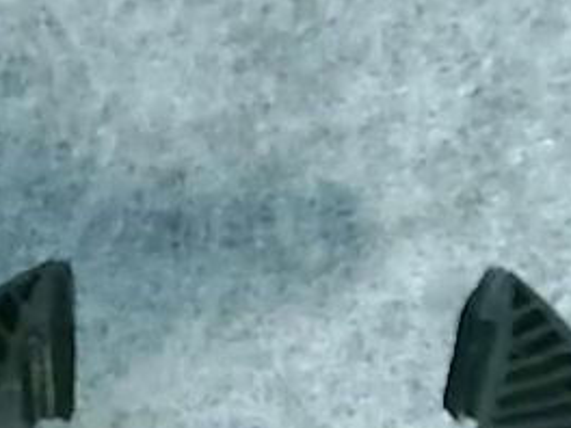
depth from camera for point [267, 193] about 14 centimeters
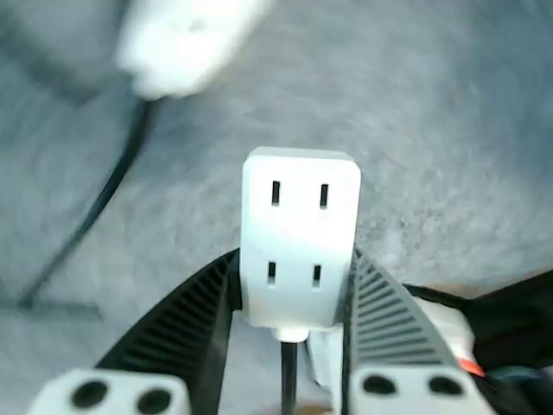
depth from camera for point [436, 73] about 18 centimeters
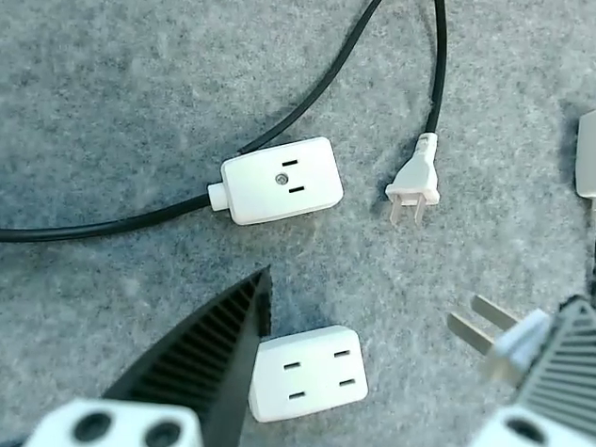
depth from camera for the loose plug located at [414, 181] about 19 centimeters
